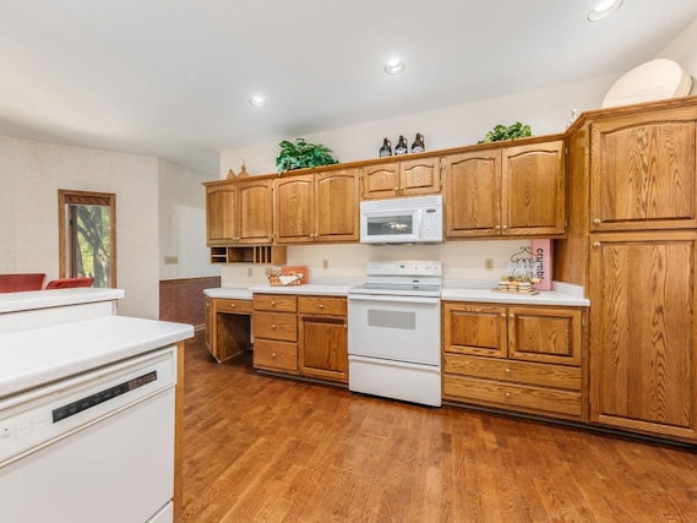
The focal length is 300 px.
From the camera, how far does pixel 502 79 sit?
2494mm

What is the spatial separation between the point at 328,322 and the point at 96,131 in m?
3.65

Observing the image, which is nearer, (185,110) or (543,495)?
(543,495)

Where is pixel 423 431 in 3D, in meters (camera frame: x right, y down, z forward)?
(0.52, 1.18, 2.08)

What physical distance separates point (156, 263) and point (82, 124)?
1985 mm

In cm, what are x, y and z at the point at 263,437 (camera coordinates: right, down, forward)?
(-57, 119, 202)

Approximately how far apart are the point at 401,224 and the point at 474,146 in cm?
89

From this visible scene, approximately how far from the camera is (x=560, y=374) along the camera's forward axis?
6.83 ft

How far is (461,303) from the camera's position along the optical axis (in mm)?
2350

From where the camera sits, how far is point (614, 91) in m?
2.15

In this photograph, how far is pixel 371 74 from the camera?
2428 mm

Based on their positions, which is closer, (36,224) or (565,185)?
(565,185)

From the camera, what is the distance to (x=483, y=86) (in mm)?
2604

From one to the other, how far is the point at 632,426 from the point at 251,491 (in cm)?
235

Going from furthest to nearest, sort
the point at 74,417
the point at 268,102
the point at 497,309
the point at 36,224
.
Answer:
the point at 36,224 → the point at 268,102 → the point at 497,309 → the point at 74,417

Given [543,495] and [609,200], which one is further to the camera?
[609,200]

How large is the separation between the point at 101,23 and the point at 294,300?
7.83 feet

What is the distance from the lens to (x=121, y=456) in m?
0.98

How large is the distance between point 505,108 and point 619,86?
0.82 m

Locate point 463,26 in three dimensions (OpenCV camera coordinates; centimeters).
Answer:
(74, -152, 192)

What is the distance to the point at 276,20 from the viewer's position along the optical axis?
1884 millimetres

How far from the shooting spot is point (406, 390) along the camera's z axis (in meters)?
2.47

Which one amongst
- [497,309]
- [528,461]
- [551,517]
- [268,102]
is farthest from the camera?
[268,102]
